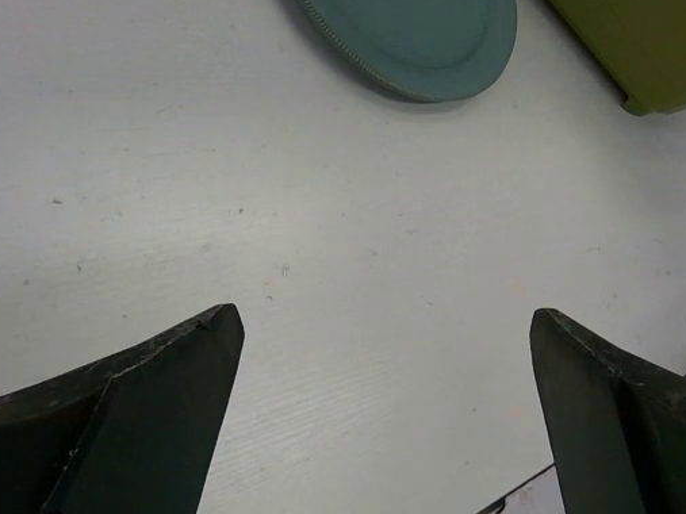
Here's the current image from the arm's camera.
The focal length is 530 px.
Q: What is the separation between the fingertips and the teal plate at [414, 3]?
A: Close to 34.0 cm.
